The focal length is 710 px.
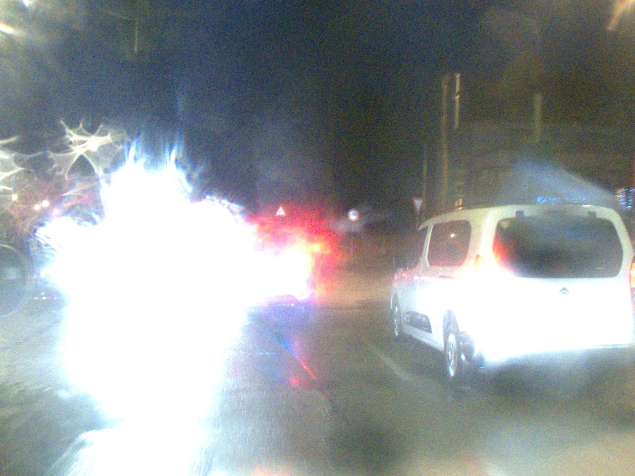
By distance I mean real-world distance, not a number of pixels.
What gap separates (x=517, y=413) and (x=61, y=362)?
6134 millimetres

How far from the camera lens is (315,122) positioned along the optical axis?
141ft

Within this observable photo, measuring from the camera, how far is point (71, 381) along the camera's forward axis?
8.10 meters

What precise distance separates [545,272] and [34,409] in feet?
14.9

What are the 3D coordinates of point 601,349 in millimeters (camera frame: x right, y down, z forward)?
(2509, 939, 6332)

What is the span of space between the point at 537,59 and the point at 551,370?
261 centimetres

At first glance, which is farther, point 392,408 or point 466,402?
point 392,408

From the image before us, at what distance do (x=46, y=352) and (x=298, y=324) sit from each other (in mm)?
4208

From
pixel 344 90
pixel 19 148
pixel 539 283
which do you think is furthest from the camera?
pixel 19 148

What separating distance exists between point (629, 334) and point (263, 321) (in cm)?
754

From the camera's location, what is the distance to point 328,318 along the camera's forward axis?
1250 cm

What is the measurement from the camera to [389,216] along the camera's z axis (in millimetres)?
36140

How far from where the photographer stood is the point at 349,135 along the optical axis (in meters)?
36.0

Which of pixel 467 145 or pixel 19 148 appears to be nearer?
pixel 19 148

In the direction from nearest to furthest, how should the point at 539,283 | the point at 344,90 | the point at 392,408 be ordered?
the point at 539,283 → the point at 392,408 → the point at 344,90

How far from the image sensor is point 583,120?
1696 inches

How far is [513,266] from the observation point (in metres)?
6.37

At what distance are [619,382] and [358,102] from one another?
3070cm

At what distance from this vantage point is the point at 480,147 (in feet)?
139

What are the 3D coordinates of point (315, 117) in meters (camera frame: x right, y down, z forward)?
(-0.10, -6.97, 43.18)

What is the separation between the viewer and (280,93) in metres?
41.1

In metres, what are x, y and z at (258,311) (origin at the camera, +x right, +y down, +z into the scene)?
(-1.03, 1.21, 12.38)

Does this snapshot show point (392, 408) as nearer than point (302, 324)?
Yes
